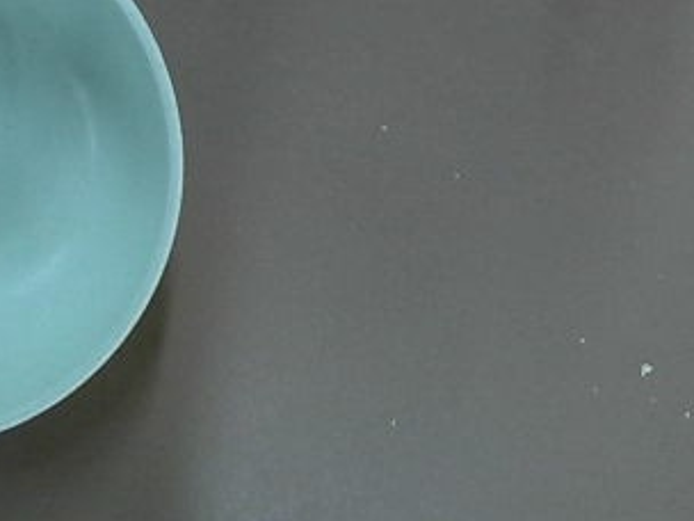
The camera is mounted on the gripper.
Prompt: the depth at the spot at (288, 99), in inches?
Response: 11.7

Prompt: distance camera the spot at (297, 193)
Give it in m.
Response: 0.300

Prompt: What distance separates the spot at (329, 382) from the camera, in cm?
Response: 30.7

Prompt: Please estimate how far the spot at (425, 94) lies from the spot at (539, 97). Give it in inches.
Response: 1.2

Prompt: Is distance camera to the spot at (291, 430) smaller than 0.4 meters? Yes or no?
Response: yes

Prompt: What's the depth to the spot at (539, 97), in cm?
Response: 29.9

